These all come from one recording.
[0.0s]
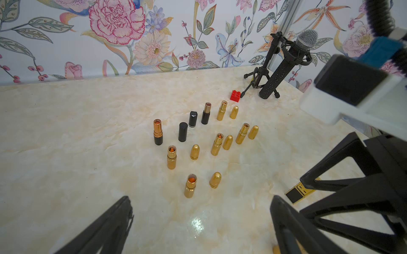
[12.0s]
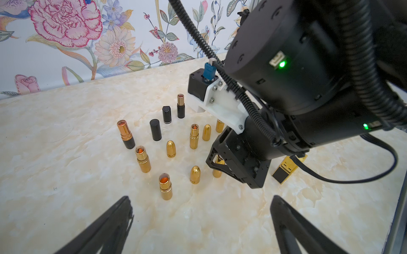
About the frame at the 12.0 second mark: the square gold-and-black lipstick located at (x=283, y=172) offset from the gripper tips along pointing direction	5.4 inches
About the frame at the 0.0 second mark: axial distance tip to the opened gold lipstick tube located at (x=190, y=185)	4.3 inches
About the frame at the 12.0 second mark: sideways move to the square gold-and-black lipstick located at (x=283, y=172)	right 6.0 inches
